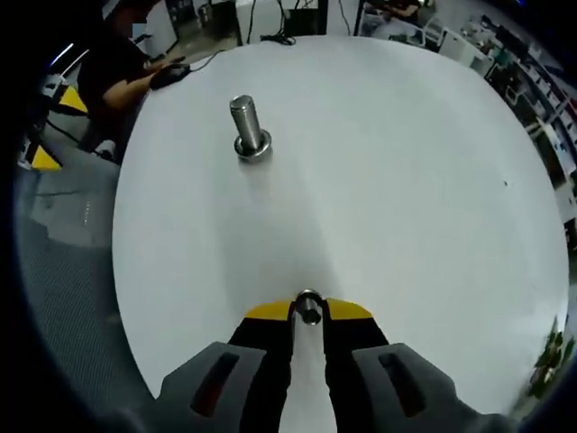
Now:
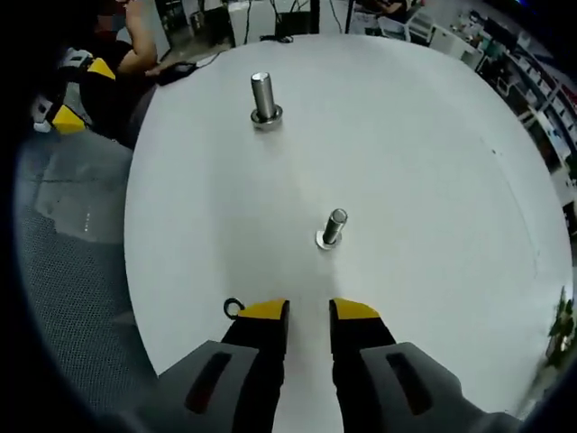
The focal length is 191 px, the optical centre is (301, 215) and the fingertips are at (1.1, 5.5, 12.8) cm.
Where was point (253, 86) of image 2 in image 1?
[234, 114]
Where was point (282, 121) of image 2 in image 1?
[272, 148]
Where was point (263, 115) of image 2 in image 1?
[248, 144]
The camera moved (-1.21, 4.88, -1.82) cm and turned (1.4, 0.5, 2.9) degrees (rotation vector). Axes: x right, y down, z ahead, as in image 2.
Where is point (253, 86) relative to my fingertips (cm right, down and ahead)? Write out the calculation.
Match in image 1: (234, 114)
Lens distortion: too large to triangulate
Depth by eye: about 14.8 cm
Right of the camera: about -4.5 cm
Down from the camera: about -12.3 cm
Offset = (right, down, depth) - fingertips = (-4.5, -12.3, 14.8) - (1.1, 5.5, 12.8) = (-5.6, -17.8, 2.0) cm
Would the fingertips close on that exact spot? no
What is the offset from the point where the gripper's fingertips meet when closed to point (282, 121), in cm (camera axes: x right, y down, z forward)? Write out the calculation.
Match in image 1: (272, 148)
Lens distortion: too large to triangulate
Depth by eye: about 20.3 cm
Right of the camera: about -2.2 cm
Down from the camera: about -10.9 cm
Offset = (right, down, depth) - fingertips = (-2.2, -10.9, 20.3) - (1.1, 5.5, 12.8) = (-3.3, -16.4, 7.5) cm
Would the fingertips close on that exact spot? no
